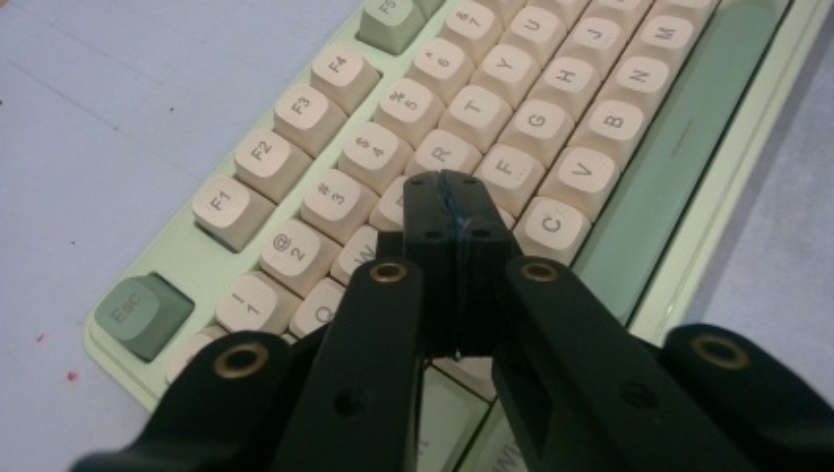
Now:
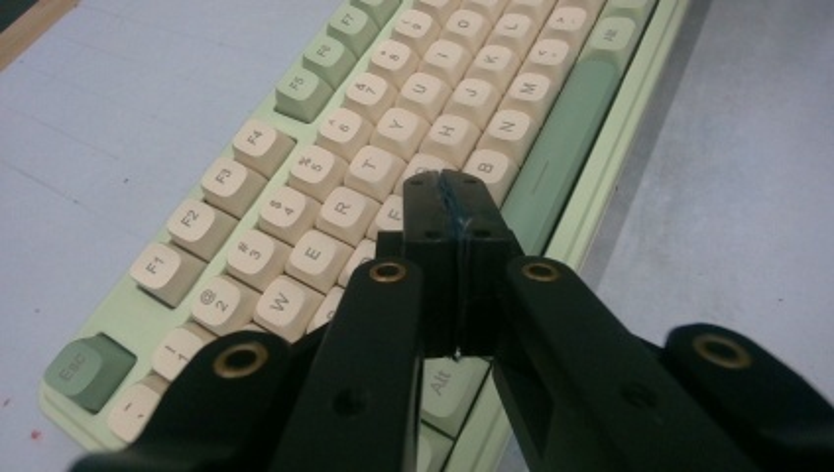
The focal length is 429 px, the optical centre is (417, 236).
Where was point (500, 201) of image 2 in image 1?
[627, 163]
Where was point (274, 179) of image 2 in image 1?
[355, 116]
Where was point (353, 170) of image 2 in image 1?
[453, 111]
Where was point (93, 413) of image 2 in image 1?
[145, 362]
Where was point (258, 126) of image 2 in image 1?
[341, 52]
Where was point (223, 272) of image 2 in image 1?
[295, 216]
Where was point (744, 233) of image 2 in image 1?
out of view
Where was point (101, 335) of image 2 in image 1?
[154, 275]
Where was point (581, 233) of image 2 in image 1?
[722, 207]
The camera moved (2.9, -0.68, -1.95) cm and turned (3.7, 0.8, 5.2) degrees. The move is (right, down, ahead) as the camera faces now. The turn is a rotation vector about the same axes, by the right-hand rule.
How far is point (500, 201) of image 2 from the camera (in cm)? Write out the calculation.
Match in image 1: (627, 163)
Lens distortion: small
Corrected for the turn = (627, 163) rotated by (-3.7, -0.8, -5.2) degrees = (611, 174)
Shift in x = 611 - 500 = 111 px
Pixels from centre = 611 - 417 = 194 px
Depth = (focal length * move right - pixels from centre * move ahead) / shift = (429 * 2.9 - 194 * (-1.95)) / 111 = (1244.1 - (-378.3)) / 111 = 1622.4 / 111 = 14.6 cm
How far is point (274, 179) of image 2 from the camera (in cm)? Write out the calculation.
Match in image 1: (355, 116)
Lens distortion: small
Corrected for the turn = (355, 116) rotated by (-3.7, -0.8, -5.2) degrees = (341, 151)
Shift in x = 341 - 274 = 67 px
Pixels from centre = 341 - 417 = -76 px
Depth = (focal length * move right - pixels from centre * move ahead) / shift = (429 * 2.9 - (-76) * (-1.95)) / 67 = (1244.1 - 148.2) / 67 = 1095.9 / 67 = 16.4 cm
